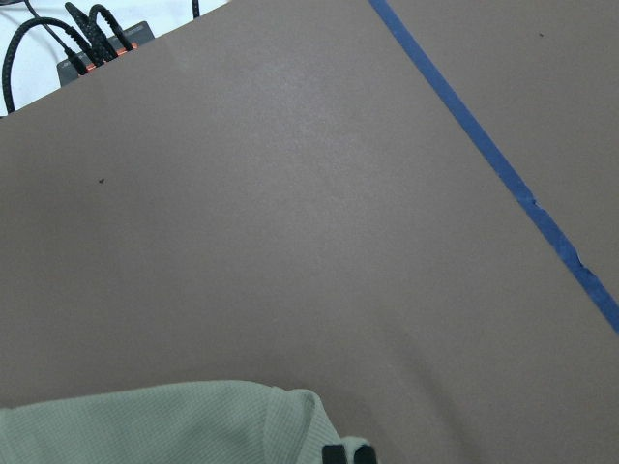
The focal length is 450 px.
the depth at the spot at pixel (x=186, y=312) in cm? Round it. 25 centimetres.
Say the depth of the spot at pixel (x=238, y=355). Report lengths in cm. Round it. 24 centimetres.
From this vantage point, how far off is the spot at pixel (x=286, y=78) in cm? Round it. 29 centimetres.
Compare the depth of the spot at pixel (x=515, y=21) and the spot at pixel (x=485, y=239); which is closer to the camera? The spot at pixel (x=485, y=239).
If I'm looking through this camera, how far away is the spot at pixel (x=92, y=114) in cm? Round it. 30 centimetres.
